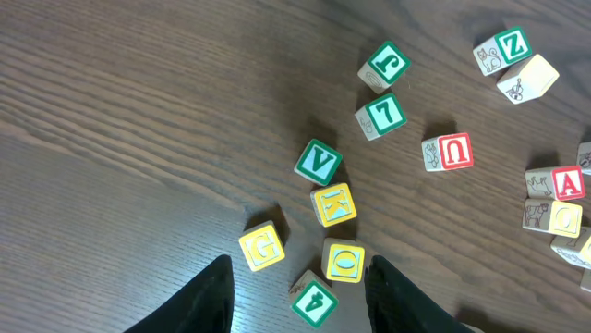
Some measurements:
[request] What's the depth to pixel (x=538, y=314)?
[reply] Somewhere near 29 centimetres.
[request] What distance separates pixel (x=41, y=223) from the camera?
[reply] Around 26 centimetres.
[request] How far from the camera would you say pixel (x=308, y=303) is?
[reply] 25 centimetres.
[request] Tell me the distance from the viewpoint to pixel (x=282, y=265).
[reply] I'd estimate 27 centimetres.
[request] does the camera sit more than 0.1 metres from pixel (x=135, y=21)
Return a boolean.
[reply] True
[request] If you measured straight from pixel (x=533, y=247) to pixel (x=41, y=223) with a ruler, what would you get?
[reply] Looks like 46 centimetres.
